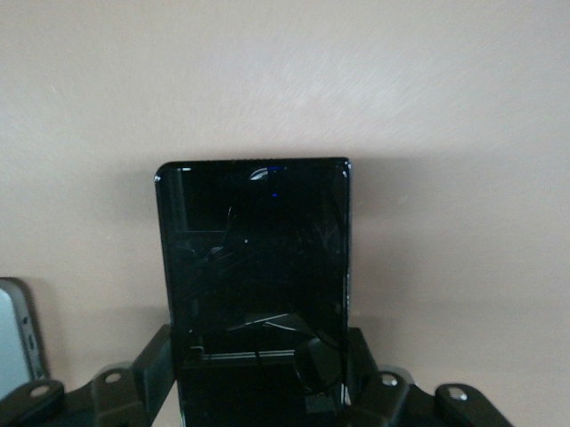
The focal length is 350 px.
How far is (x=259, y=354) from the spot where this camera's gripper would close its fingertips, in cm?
2.4

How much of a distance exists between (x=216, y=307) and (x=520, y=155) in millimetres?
139

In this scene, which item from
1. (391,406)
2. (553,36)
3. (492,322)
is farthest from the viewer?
(492,322)

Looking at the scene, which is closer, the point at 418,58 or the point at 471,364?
the point at 418,58

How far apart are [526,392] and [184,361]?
0.16 m

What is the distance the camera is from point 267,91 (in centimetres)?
14.3

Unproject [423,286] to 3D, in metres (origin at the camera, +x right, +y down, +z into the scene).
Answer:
(0.061, 0.032, 0.155)

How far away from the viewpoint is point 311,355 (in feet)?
0.46

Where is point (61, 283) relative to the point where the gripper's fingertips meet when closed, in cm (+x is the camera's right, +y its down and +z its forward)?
(-10.0, -2.6, 0.4)

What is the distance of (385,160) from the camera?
145 millimetres

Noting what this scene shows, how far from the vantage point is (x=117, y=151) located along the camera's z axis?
0.501 feet

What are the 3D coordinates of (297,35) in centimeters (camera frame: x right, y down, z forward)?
(0.4, -7.3, 13.8)

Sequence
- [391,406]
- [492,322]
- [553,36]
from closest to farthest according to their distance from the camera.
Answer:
[391,406]
[553,36]
[492,322]

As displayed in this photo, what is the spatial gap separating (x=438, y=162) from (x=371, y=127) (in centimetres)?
3.2

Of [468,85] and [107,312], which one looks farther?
[107,312]

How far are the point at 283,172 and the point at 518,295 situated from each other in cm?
12.0

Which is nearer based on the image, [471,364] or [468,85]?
[468,85]

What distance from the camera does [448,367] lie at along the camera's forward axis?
0.16 m

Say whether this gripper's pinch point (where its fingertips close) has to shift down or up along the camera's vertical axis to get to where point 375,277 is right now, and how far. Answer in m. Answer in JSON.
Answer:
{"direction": "up", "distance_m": 0.031}

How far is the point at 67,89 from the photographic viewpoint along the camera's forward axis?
5.86 inches

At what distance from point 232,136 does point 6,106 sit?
4.05 inches

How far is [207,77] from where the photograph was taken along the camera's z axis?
0.472 ft

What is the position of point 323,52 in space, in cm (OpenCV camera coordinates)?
(1.5, -6.6, 13.9)

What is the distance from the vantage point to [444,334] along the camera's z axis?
0.16 metres

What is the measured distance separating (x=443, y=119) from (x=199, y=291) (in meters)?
0.12

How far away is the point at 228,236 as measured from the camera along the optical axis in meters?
0.13

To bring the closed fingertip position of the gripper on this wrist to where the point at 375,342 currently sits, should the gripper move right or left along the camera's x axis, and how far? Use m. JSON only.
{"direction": "right", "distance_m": 0.052}
